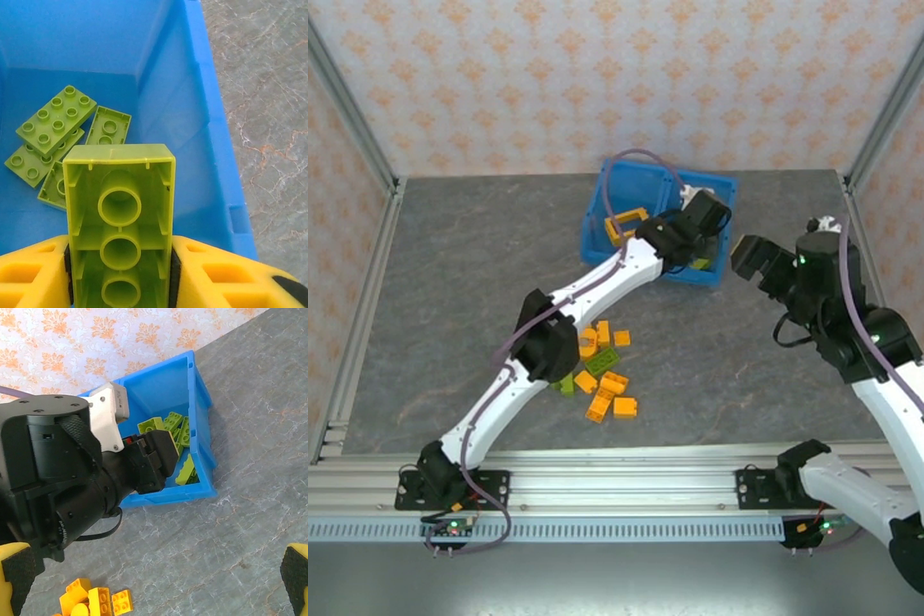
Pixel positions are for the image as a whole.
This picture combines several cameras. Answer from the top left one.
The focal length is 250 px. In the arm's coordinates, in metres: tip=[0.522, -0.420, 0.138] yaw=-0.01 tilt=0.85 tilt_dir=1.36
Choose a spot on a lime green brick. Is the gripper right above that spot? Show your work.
Lime green brick: at (119, 212)
Where the gripper would land: (120, 247)
Offset right in the picture ~ -0.003 m
Offset up in the picture ~ 0.011 m
Picture right, in the arm's axes = (cos(yaw), sin(yaw)) = (cos(-0.01), sin(-0.01)) = (1.000, -0.010)
Picture up, in the arm's axes = (-sin(yaw), cos(yaw)) = (0.010, 1.000)
Move = offset right * picture right + offset up * picture up = -0.003 * (1.000, -0.010) + 0.011 * (0.010, 1.000) = (-0.003, 0.011) m
Target = tip + move = (0.522, -0.420) + (-0.003, 0.011) = (0.519, -0.409) m
Length of the move = sqrt((-0.003)**2 + 0.011**2) = 0.011 m
Lined up (within 0.02 m)? 0.011 < 0.02, so yes
